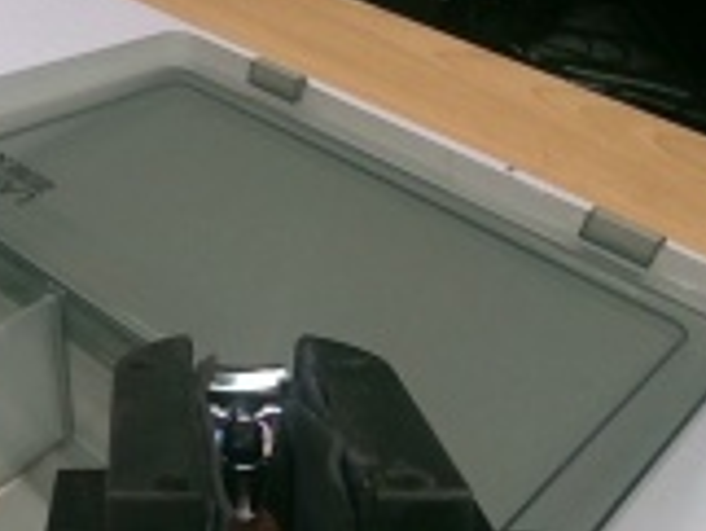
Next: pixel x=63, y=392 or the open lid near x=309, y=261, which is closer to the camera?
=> pixel x=63, y=392
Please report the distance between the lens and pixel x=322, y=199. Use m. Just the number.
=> 0.28
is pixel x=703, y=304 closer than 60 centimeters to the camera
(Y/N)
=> Y
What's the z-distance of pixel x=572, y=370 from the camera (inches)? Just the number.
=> 9
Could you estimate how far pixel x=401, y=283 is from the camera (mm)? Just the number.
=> 251
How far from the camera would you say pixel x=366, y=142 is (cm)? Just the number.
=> 30
